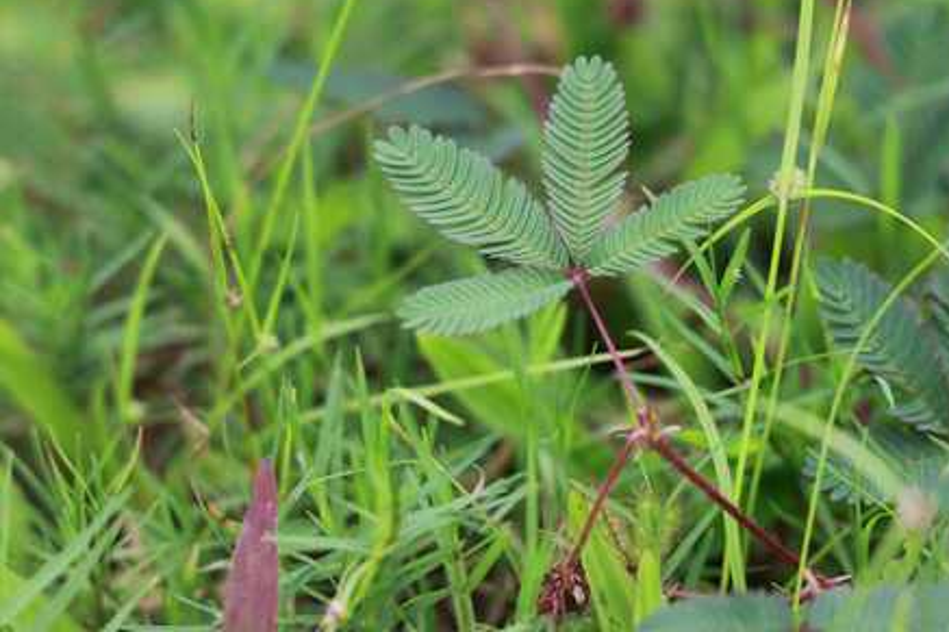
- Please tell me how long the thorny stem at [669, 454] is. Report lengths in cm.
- 8.4 centimeters.
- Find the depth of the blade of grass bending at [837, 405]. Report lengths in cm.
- 48.9 centimeters.
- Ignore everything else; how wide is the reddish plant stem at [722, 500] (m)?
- 0.002 meters.
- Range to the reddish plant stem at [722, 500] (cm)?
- 47.3 centimeters.
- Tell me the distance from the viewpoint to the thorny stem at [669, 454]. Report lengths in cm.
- 46.5 centimeters.
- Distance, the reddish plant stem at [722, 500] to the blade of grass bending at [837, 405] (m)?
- 0.037 meters.
